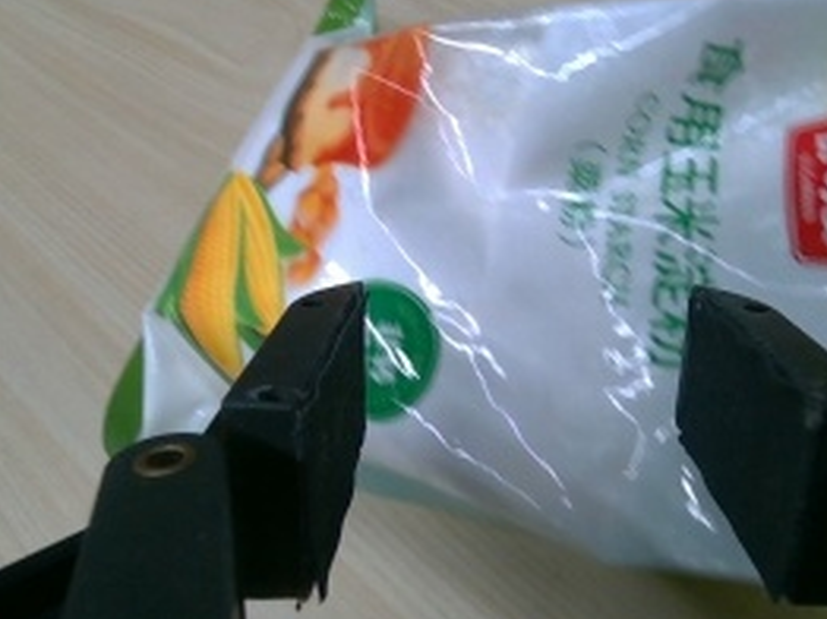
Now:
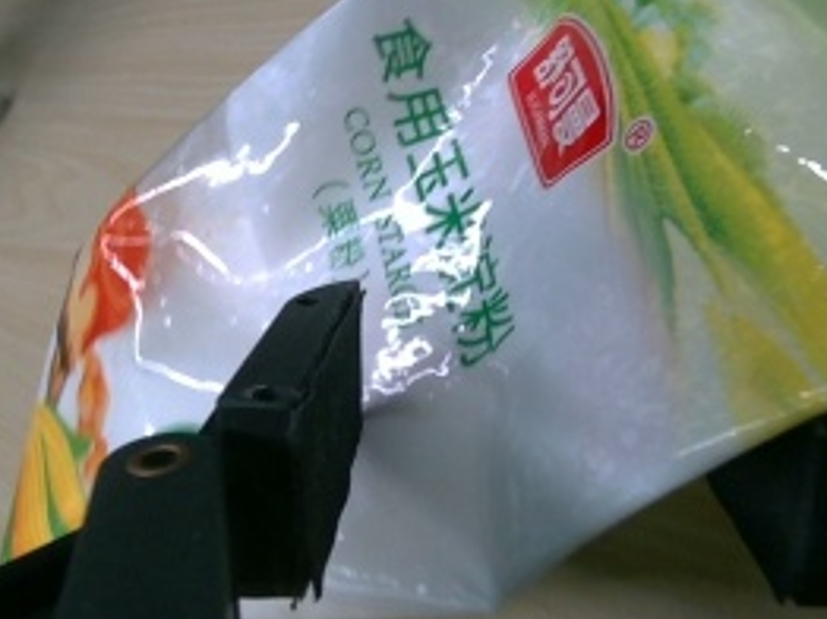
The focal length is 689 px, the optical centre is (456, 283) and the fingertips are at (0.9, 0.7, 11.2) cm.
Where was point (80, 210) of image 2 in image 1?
out of view
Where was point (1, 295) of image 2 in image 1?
[60, 47]
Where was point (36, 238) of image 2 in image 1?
[109, 1]
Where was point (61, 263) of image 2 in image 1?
[144, 41]
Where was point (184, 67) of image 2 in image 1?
out of view
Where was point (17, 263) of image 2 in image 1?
[82, 20]
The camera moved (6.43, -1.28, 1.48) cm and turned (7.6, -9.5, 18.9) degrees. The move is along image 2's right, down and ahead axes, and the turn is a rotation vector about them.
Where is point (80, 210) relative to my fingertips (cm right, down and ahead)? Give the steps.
Match in image 1: out of view, so can't triangulate
Depth ≈ 28.4 cm
Right of the camera = (x − centre x) × depth ÷ focal length = (80 − 456) × 28.4 ÷ 689 = -15.5 cm
Down from the camera = (y − centre y) × depth ÷ focal length = (210 − 283) × 28.4 ÷ 689 = -3.0 cm
From the fingertips = (right, down, depth) − fingertips = (-15.5, -3.0, 28.4) − (0.9, 0.7, 11.2) = (-16.4, -3.7, 17.2) cm
Would closing now pinch that exact spot? no
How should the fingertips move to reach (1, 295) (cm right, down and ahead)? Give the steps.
Match in image 1: (60, 47)
Lens distortion: small
With the camera's turn undone = (60, 47) rotated by (-7.6, 9.5, -18.9) degrees = (171, 266)
Disparity in x = 171 − 1 = 170 px
Pixels from centre = 171 − 456 = -285 px
Depth = (focal length × move right − pixels from centre × move ahead) ÷ disparity = (689 × 6.43 − (-285) × 1.48) ÷ 170 = (4430.27 − (-421.8)) ÷ 170 = 4852.07 ÷ 170 = 28.5 cm
Right of the camera ≈ -19.0 cm
Down from the camera ≈ 0.5 cm
From the fingertips = (right, down, depth) − fingertips = (-19.0, 0.5, 28.5) − (0.9, 0.7, 11.2) = (-19.9, -0.2, 17.3) cm
Would closing now pinch that exact spot? no
